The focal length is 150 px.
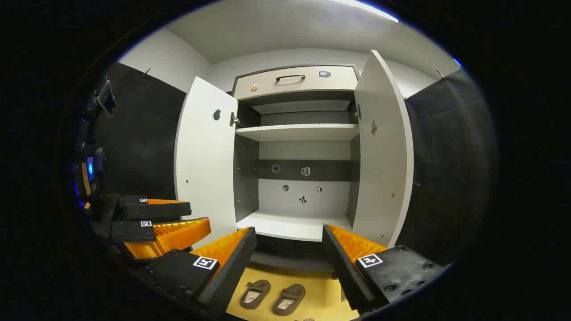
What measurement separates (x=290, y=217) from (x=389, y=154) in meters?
0.577

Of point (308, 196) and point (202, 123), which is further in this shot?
point (308, 196)

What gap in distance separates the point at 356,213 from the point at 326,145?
1.396 feet

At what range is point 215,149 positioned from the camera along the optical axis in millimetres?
435

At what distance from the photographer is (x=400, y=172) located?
0.626ft

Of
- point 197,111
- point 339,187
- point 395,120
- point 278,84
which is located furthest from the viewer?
point 339,187

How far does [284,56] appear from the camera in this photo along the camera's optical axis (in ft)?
4.898

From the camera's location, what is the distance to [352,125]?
1.497 feet

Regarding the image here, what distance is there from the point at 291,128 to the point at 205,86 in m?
0.361

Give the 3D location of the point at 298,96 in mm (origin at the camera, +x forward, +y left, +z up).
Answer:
(525, -49, 316)

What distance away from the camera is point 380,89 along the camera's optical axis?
0.227 metres

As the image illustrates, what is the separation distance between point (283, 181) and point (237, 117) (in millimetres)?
439

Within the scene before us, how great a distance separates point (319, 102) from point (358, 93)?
9.75 inches

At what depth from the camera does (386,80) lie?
7.33 inches

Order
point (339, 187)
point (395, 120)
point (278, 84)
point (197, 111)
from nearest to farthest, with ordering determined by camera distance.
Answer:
point (395, 120) → point (197, 111) → point (278, 84) → point (339, 187)

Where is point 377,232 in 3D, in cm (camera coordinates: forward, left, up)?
(24.1, -20.7, -17.6)

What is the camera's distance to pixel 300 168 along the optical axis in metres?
0.745

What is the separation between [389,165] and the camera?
235 mm

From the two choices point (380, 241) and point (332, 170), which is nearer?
point (380, 241)

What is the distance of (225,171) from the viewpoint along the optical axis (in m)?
0.489

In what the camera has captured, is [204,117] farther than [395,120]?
Yes

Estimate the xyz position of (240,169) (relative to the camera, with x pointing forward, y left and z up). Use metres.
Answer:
(0.610, 0.208, -0.024)

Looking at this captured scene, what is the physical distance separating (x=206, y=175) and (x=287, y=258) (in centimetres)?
54.8
